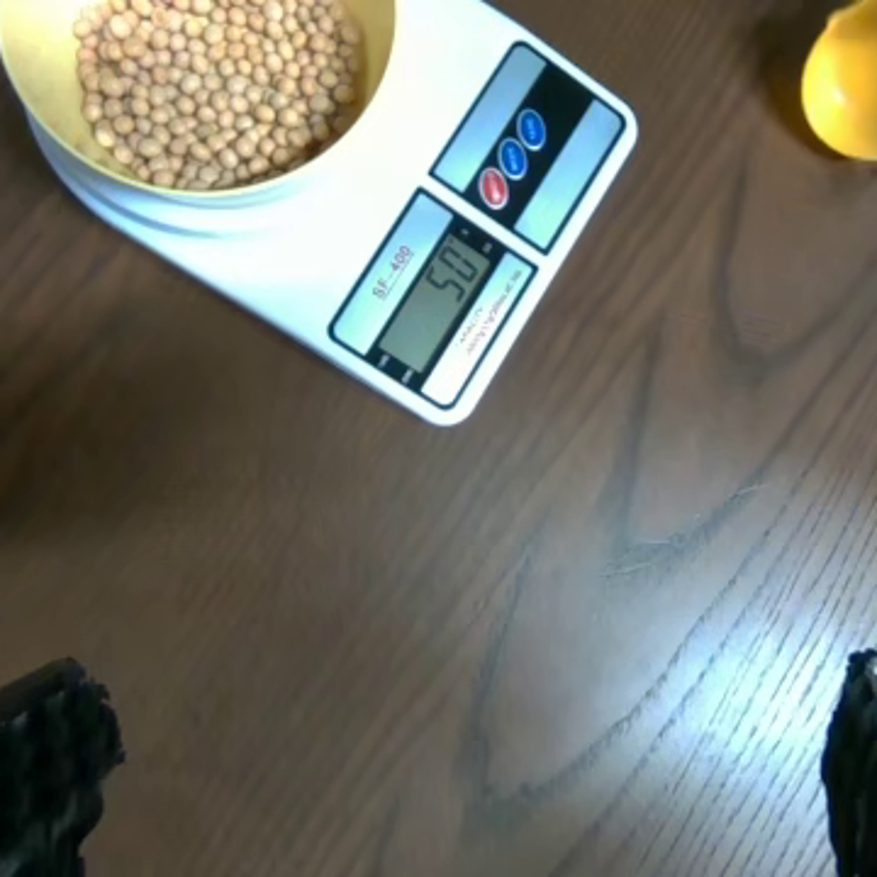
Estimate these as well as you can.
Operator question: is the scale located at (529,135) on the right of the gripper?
Yes

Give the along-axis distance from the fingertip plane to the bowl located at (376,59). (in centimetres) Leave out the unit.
22.2

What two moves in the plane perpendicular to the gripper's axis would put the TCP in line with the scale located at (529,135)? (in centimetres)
right by 2.1, up by 4.3

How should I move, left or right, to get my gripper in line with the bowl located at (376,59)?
left

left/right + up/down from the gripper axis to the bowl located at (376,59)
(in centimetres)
left by 3.3, up by 7.0

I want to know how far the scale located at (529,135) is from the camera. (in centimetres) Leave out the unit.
31.1

